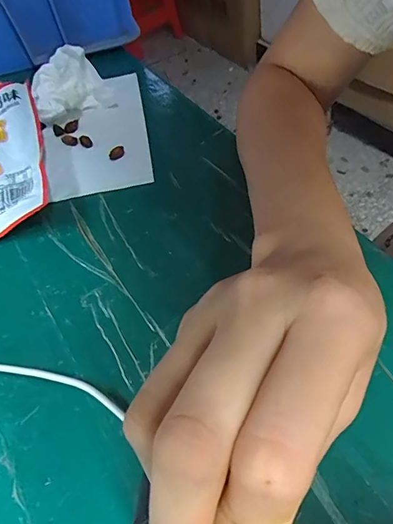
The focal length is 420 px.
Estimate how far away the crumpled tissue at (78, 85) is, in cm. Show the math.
Endpoints: (41, 121), (111, 90)
Real span ≈ 6.8 cm
Span in pixels = √((111 - 41)² + (121 - 90)²) = 77 px
Distance from the camera = focal length · real span / span in pixels = 420 · 6.8 / 77 = 37.1 cm
